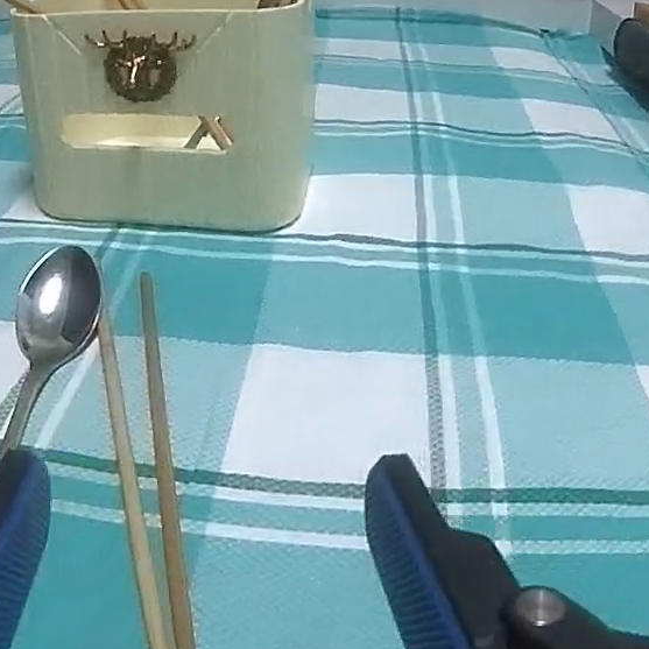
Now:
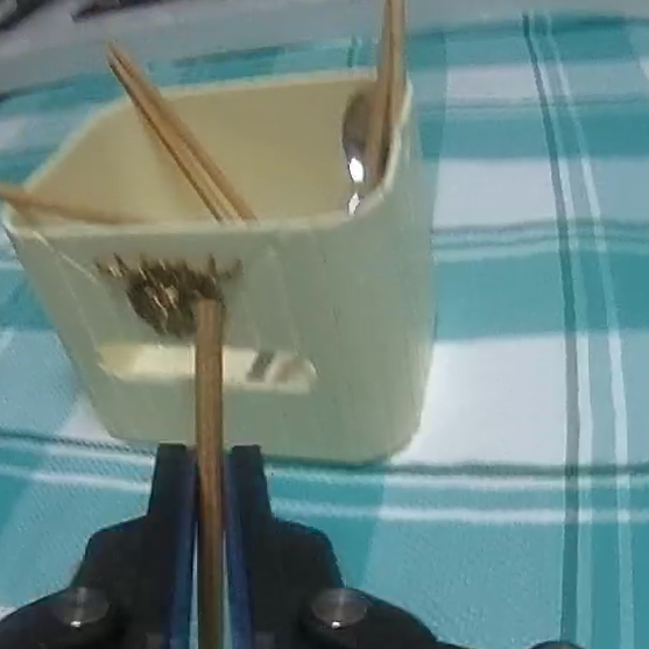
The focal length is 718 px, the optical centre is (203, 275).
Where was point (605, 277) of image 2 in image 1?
[446, 151]
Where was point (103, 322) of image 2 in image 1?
[73, 95]
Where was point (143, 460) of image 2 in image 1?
[78, 228]
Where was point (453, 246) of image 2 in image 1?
[327, 128]
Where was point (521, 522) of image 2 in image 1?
[383, 267]
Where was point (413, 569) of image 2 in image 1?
[301, 288]
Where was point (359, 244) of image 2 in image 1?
[282, 30]
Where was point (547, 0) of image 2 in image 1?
out of view
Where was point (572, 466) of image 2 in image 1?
[422, 242]
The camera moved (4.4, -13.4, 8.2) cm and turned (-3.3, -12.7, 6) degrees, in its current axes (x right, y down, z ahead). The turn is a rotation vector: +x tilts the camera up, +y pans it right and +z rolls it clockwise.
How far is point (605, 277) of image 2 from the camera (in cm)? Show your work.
Same point in image 1: (446, 151)
Lens distortion: too large to triangulate
Depth ≈ 33.5 cm
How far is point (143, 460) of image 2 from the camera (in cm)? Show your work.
Same point in image 1: (78, 228)
Lens distortion: small
Corrected for the turn = (78, 228) rotated by (3.3, 12.7, -6) degrees = (232, 192)
Disparity in y = 192 − 460 = -268 px
Pixels from centre = 192 − 275 = -83 px
Depth = (focal length × move down − pixels from centre × move ahead) / disparity = (718 × (-13.4) − (-83) × 8.2) / (-268) = (-9621.2 − (-680.6)) / (-268) = -8940.6 / (-268) = 33.4 cm
